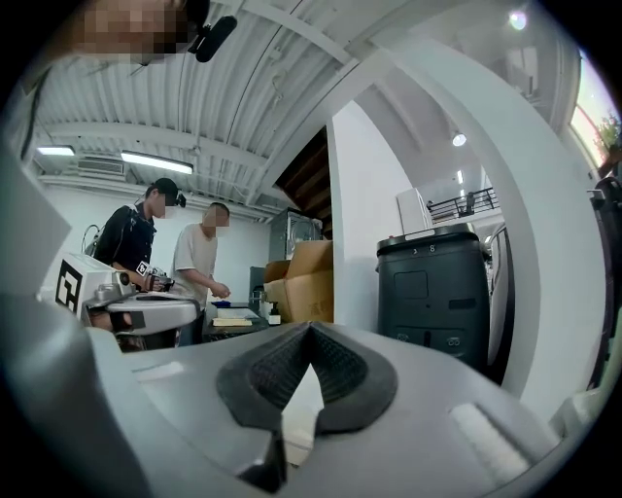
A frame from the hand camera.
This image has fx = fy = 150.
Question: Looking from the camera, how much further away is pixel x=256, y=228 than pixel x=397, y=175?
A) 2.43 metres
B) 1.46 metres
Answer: B

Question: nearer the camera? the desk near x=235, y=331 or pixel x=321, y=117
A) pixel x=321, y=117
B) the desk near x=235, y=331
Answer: B

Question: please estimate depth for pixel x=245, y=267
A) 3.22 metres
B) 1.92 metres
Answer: A

